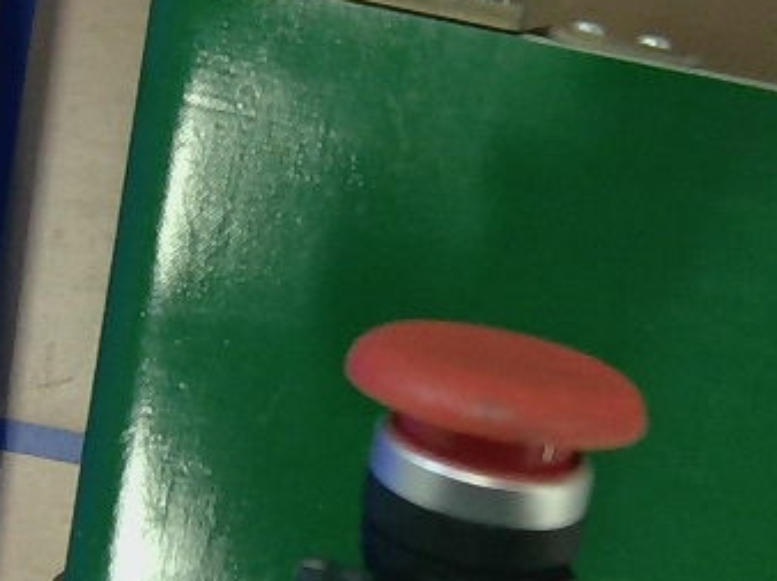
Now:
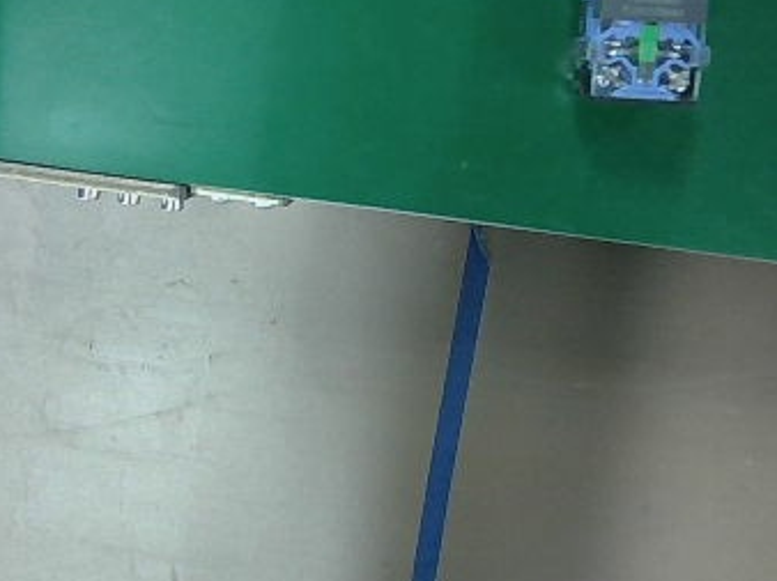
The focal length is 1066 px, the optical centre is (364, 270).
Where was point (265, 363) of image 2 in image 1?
out of view
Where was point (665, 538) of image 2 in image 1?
out of view
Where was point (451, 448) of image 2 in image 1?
out of view
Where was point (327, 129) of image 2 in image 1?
out of view
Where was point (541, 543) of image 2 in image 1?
out of view
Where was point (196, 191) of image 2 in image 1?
out of view
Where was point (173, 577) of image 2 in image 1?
out of view
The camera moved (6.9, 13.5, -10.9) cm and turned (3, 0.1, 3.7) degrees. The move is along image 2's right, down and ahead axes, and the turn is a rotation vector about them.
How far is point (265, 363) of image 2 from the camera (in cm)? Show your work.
In image 1: out of view, so can't triangulate
Depth ≈ 43.6 cm
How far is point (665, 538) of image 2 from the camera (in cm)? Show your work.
In image 1: out of view, so can't triangulate
Depth ≈ 44.7 cm
